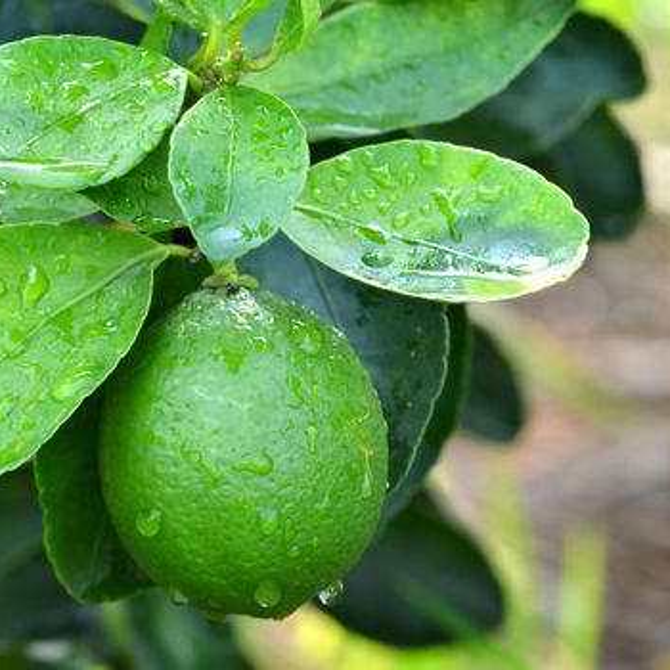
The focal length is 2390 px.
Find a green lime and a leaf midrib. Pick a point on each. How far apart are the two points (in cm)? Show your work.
Green lime: at (242, 454), depth: about 39.1 cm
Leaf midrib: at (29, 335), depth: about 39.7 cm
Gap across the image: about 4.0 cm
Depth gap = 39.7 - 39.1 = 0.6 cm
Distance = sqrt(gap across the image^2 + depth gap^2) = sqrt(4.0^2 + 0.6^2) = 4.0 cm
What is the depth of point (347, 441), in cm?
39.9
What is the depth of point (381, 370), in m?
0.448
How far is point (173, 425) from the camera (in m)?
0.395
